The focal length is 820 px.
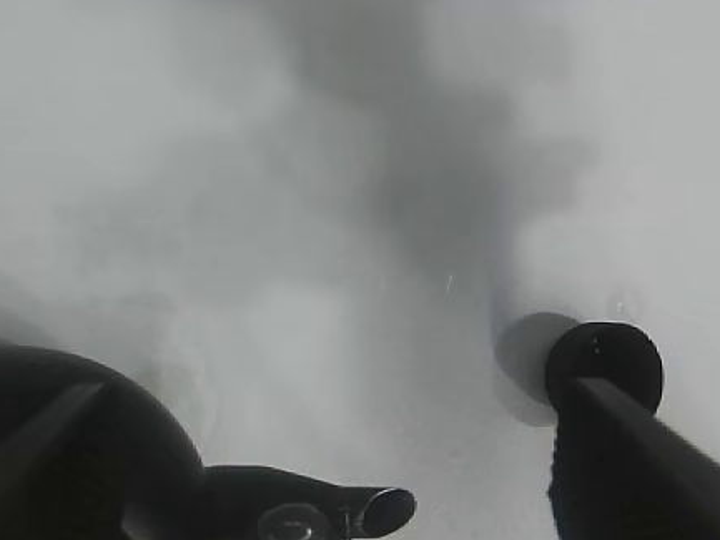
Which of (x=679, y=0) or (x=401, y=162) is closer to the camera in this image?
(x=401, y=162)

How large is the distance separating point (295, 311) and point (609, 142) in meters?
0.178

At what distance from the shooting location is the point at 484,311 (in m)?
0.375

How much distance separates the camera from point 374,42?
0.347 meters

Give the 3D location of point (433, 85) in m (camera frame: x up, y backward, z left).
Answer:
(0.082, -0.360, -0.032)

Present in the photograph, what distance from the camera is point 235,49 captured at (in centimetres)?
32.2

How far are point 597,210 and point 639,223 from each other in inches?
1.00

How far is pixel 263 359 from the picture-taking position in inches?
13.15

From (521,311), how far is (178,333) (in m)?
0.158

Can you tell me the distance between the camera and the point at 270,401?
0.336 metres

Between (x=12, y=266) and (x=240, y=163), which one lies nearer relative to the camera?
(x=12, y=266)

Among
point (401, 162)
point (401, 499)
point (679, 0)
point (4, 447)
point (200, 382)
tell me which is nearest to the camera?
point (4, 447)

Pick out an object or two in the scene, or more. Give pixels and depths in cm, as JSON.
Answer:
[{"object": "teacup", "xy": [604, 364], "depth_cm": 37.9}]

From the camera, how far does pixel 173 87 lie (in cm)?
31.3

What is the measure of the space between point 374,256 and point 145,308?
0.099 metres

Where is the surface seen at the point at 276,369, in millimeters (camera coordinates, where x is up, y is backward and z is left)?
(-41, -336, 34)

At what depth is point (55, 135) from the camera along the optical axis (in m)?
0.297

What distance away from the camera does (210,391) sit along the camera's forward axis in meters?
0.326
